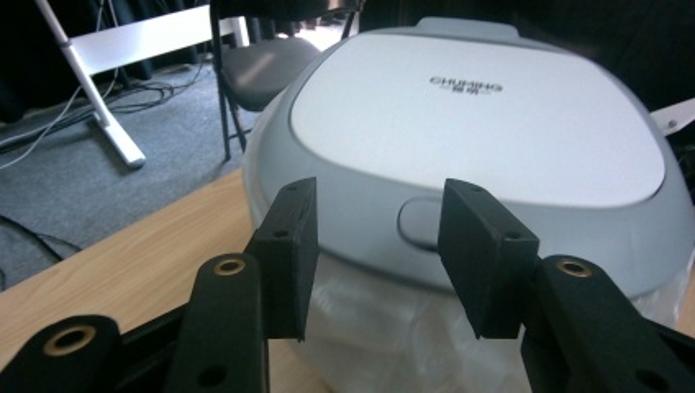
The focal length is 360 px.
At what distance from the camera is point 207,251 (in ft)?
1.38

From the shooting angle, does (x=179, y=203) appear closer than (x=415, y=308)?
No

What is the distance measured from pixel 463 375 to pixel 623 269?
0.06 m

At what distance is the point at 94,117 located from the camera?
5.504ft

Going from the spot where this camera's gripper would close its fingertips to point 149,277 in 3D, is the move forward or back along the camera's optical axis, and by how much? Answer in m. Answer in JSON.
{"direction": "forward", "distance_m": 0.281}

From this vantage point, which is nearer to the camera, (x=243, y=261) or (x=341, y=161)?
(x=243, y=261)

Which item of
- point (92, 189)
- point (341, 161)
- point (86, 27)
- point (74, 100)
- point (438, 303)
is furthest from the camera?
point (74, 100)

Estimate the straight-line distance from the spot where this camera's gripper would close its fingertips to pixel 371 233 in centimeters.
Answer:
1.8

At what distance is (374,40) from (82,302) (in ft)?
1.28

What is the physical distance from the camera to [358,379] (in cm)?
14.6

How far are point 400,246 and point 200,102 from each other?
75.59 inches

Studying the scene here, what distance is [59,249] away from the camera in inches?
45.86

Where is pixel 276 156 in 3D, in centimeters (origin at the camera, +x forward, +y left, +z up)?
(15.7, 3.1, 1.8)

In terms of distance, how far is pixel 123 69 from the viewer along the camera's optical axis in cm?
180.9

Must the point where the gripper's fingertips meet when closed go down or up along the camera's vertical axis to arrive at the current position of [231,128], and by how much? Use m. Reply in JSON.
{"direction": "up", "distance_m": 0.270}

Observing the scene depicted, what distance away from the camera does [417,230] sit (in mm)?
107

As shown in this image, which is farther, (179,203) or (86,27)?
(86,27)

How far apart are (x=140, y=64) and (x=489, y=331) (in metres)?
2.23

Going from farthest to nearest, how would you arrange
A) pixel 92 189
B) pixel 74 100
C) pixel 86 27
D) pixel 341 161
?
1. pixel 74 100
2. pixel 86 27
3. pixel 92 189
4. pixel 341 161

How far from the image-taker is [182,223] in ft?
1.48

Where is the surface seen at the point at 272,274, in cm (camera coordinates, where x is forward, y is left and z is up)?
(7.6, 1.6, -1.7)

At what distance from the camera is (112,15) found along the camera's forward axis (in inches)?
63.34

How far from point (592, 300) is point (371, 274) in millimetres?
69

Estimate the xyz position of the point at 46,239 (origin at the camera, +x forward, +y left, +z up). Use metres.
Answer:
(1.193, 1.017, -0.145)

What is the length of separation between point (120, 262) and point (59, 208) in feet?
3.90

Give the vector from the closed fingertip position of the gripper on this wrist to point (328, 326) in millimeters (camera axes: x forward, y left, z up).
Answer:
(19, 17, -46)

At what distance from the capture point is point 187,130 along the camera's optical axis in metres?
1.64
